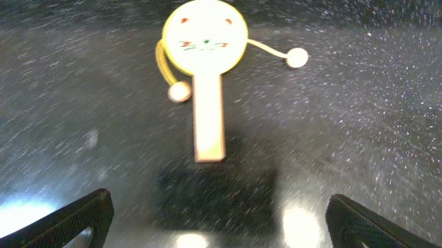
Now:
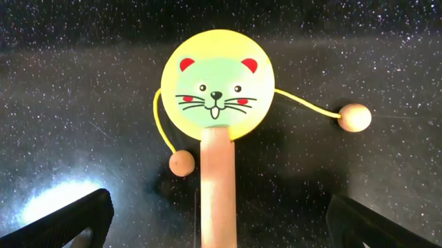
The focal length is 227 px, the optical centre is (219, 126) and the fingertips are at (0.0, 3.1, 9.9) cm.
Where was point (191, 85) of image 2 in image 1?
[188, 34]
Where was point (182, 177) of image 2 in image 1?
[178, 106]
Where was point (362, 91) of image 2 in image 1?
[302, 44]
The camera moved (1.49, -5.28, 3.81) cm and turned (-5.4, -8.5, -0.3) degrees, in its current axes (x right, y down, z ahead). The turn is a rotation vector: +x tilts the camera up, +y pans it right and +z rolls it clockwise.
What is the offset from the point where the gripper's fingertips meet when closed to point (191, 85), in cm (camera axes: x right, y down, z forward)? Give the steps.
Same point in image 1: (188, 34)
Lens distortion: small
With the camera's turn undone = (188, 34) rotated by (5.4, 8.5, 0.3) degrees = (222, 9)
Parallax in y = 9 - 85 = -76 px
Pixels from centre = 9 - 126 = -117 px
Depth = (focal length * move down - pixels from centre * move ahead) / parallax = (227 * (-5.28) - (-117) * 3.81) / (-76) = (-1198.56 - (-445.77)) / (-76) = -752.79 / (-76) = 9.9 cm
Right of the camera = (x - centre x) * depth / focal length = (191 - 219) * 9.9 / 227 = -1.2 cm
Down from the camera = (y - centre y) * depth / focal length = (85 - 126) * 9.9 / 227 = -1.8 cm
From the fingertips = (right, down, depth) - fingertips = (-1.2, -1.8, 9.9) - (0.0, 3.1, 9.9) = (-1.2, -4.9, 0.0) cm
Between the fingers? no
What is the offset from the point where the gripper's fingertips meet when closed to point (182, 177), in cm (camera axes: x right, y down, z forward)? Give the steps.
Same point in image 1: (178, 106)
Lens distortion: small
With the camera's turn undone = (178, 106) rotated by (5.4, 8.5, 0.3) degrees = (212, 85)
Parallax in y = 85 - 177 = -92 px
Pixels from centre = 85 - 126 = -41 px
Depth = (focal length * move down - pixels from centre * move ahead) / parallax = (227 * (-5.28) - (-41) * 3.81) / (-92) = (-1198.56 - (-156.21)) / (-92) = -1042.35 / (-92) = 11.3 cm
Right of the camera = (x - centre x) * depth / focal length = (182 - 219) * 11.3 / 227 = -1.8 cm
Down from the camera = (y - centre y) * depth / focal length = (177 - 126) * 11.3 / 227 = 2.5 cm
From the fingertips = (right, down, depth) - fingertips = (-1.8, 2.5, 11.3) - (0.0, 3.1, 9.9) = (-1.8, -0.6, 1.4) cm
Between the fingers? maybe
